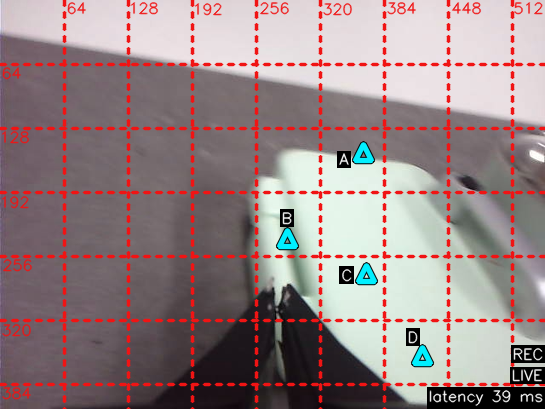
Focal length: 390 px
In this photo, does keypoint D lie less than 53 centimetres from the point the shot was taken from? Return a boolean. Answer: True
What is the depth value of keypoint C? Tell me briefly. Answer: Along the camera's viewing axis, keypoint C is 26.3 centimetres out.
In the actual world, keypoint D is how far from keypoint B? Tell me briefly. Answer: Straight-line distance, keypoint D to keypoint B: 12.4 centimetres.
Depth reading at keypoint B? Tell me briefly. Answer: The camera sees keypoint B at a depth of 30.0 centimetres.
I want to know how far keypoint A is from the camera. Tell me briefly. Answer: From the lens, keypoint A is about 57.7 centimetres away.
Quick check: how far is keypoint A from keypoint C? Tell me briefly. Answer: The real-world distance between keypoint A and keypoint C is approximately 34.4 centimetres.
